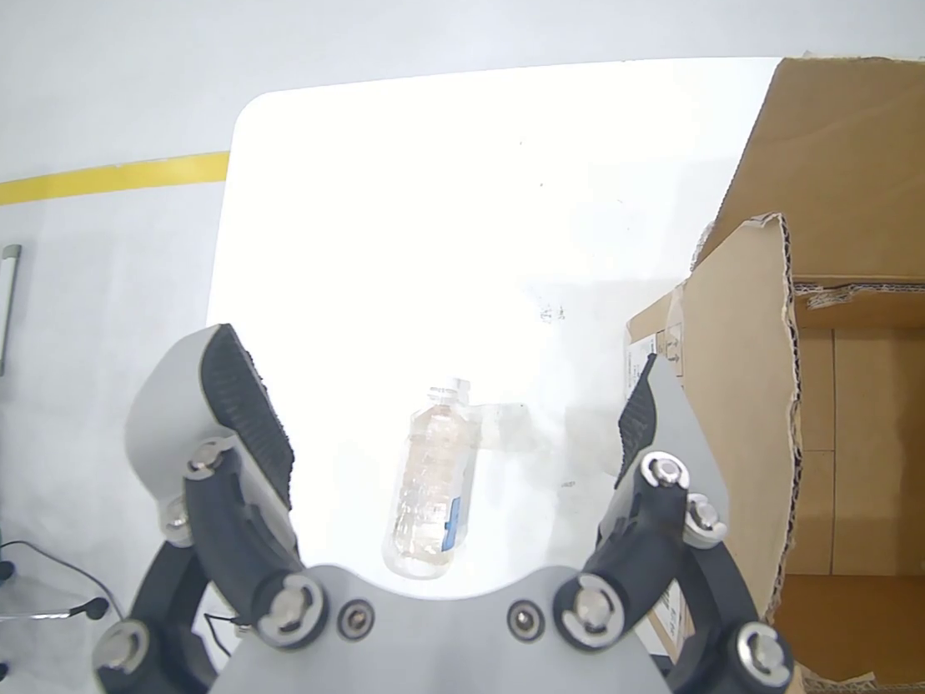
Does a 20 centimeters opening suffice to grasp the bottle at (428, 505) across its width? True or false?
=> true
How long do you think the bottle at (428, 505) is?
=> 21.0 centimeters.
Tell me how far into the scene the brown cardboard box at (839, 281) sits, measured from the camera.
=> The camera is 21.7 centimeters from the brown cardboard box at (839, 281).
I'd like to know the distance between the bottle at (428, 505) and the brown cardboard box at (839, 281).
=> Close to 37.2 centimeters.
